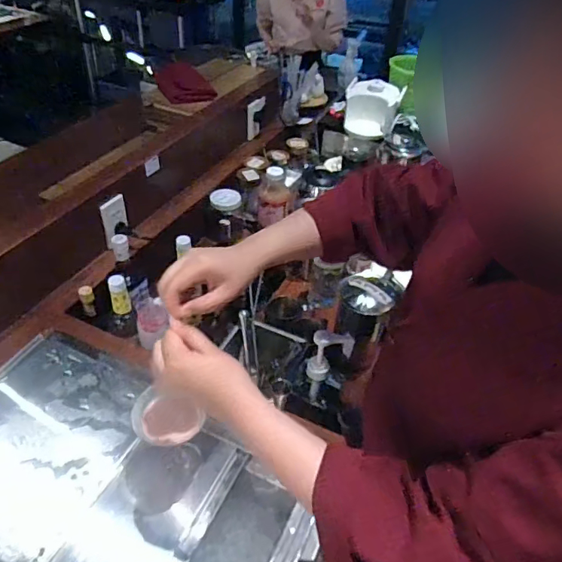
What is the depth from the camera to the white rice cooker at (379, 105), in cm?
162.2
